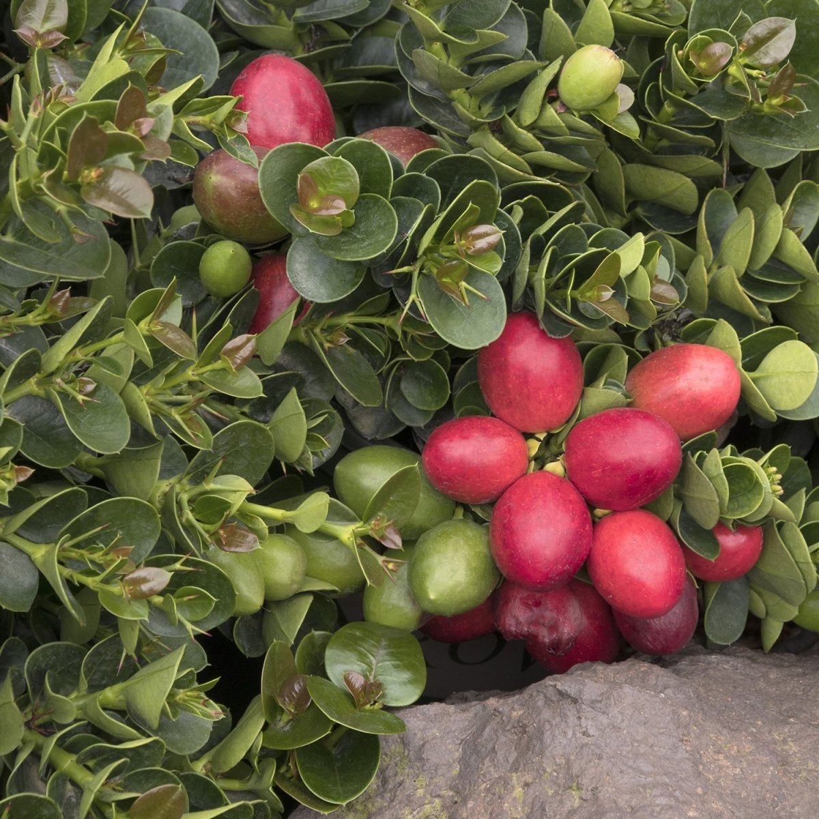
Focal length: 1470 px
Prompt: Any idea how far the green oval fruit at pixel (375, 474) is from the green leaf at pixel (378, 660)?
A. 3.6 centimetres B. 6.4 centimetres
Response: B

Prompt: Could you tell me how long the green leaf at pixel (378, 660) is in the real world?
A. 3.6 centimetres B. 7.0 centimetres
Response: A

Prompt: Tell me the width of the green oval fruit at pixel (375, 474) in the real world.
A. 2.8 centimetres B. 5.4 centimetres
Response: A

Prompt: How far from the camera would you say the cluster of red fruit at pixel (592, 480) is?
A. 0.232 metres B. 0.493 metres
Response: B

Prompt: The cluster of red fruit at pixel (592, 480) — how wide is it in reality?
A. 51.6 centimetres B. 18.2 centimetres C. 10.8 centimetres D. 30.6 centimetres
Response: C

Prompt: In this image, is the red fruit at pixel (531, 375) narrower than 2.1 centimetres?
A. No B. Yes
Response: A

